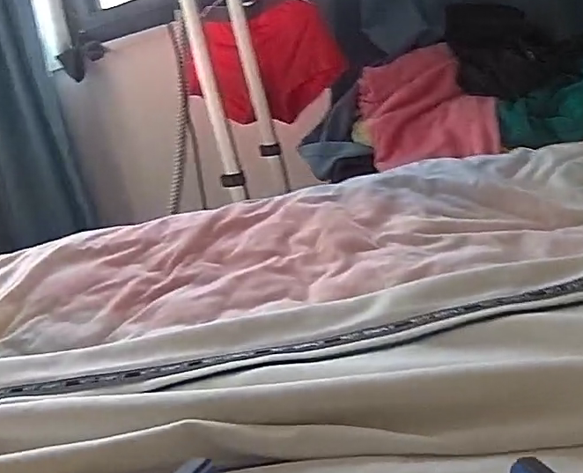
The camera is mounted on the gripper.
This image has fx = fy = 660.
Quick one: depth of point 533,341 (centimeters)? Point 533,341 sits about 44 cm away.
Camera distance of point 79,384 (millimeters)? Roughly 525 mm from the viewpoint.
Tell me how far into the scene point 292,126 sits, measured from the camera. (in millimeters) Around 1618 mm.
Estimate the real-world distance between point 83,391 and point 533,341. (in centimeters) Just about 36 cm.
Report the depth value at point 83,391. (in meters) About 0.52 m.
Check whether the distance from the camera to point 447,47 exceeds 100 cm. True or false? True.
